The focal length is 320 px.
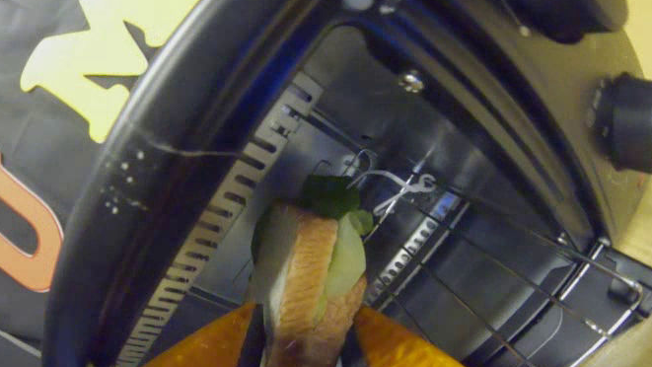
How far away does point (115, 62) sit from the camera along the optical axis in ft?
1.452

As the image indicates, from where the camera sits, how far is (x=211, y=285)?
29.7 centimetres

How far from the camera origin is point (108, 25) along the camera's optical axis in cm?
42.7

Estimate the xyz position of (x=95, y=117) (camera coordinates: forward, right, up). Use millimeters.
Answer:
(451, -402, 135)

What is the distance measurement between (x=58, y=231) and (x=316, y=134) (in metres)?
0.570

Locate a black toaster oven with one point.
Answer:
(217,76)

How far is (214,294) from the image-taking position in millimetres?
296

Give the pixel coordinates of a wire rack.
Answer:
[503,283]

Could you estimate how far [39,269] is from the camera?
1.544 feet

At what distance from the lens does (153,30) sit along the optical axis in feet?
1.449

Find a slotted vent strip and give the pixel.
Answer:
[227,204]

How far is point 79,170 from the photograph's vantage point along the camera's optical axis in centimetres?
46.0

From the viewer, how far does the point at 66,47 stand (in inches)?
16.51

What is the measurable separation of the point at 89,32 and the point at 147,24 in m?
0.136

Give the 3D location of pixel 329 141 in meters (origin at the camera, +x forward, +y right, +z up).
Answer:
(0.282, 0.004, 0.042)

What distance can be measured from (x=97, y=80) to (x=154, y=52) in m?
0.126

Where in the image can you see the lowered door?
(651,342)
